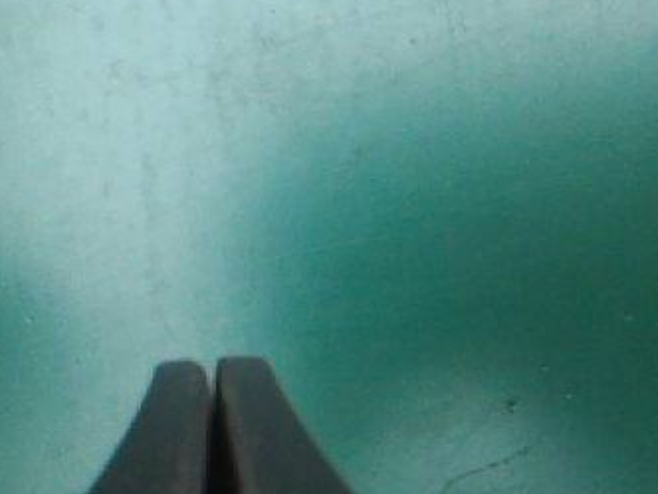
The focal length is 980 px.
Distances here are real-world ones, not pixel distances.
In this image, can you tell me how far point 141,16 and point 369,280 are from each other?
0.091 meters

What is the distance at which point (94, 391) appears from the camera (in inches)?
9.24

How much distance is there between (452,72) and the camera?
0.891 feet

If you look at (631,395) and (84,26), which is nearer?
(84,26)

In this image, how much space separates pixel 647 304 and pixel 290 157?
0.372ft

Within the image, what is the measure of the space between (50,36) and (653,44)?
0.173m

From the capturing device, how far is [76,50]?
0.232 m

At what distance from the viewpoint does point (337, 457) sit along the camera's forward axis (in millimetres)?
259

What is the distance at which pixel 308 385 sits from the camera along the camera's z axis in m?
0.255

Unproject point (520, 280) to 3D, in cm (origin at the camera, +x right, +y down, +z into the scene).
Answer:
(5.2, 0.9, 27.9)

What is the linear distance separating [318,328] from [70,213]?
0.071 m

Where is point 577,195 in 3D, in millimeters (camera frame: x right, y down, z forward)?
(69, -15, 286)

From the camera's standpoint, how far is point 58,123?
0.231 m

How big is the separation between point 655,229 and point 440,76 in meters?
0.078

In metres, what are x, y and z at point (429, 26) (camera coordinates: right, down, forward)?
(0.027, -0.060, 0.269)

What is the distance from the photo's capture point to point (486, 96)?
0.276 m

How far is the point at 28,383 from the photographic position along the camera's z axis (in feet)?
0.751

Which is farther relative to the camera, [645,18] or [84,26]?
[645,18]

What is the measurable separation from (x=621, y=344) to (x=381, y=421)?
0.075 metres

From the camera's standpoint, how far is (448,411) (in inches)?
10.65

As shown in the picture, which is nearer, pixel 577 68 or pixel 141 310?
pixel 141 310
